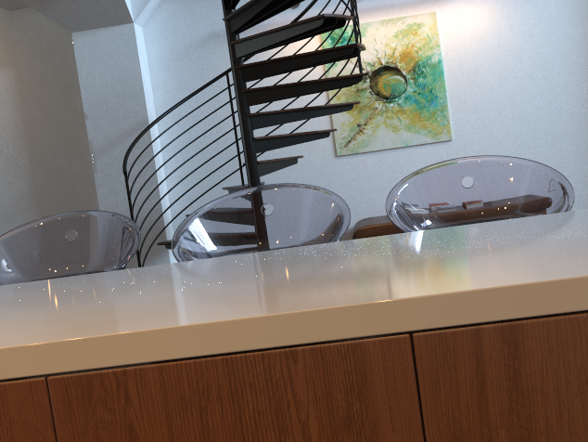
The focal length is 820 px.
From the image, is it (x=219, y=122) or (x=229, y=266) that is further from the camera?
(x=219, y=122)

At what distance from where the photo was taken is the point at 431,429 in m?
1.22

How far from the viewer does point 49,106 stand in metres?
8.06

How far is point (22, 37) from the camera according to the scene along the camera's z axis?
8.02 meters

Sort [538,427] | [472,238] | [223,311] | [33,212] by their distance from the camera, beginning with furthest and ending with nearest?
[33,212] → [472,238] → [223,311] → [538,427]

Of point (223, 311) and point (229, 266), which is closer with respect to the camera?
point (223, 311)

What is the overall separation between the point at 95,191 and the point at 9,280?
5.64 meters

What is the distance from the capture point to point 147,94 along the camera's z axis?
7776mm

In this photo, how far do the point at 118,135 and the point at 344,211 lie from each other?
18.6 ft

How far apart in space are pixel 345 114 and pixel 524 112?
5.46ft

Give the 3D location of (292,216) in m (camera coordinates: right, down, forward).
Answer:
(0.00, -0.01, 2.58)

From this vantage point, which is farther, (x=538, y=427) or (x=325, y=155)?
(x=325, y=155)

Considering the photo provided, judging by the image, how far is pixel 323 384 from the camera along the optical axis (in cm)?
123

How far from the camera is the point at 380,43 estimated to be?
7.71 m

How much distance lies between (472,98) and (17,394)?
6.89 m

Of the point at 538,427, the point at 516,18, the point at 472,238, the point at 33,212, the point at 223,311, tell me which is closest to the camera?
the point at 538,427

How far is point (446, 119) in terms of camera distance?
7.71 metres

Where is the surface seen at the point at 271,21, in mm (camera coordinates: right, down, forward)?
(-215, -1884, 7788)

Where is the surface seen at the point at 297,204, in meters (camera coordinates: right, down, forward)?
(0.01, -0.05, 2.57)

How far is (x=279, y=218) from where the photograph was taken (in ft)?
8.50

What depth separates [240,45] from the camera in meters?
6.29

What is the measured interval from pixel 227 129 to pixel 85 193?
155cm

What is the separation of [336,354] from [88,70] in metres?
6.95
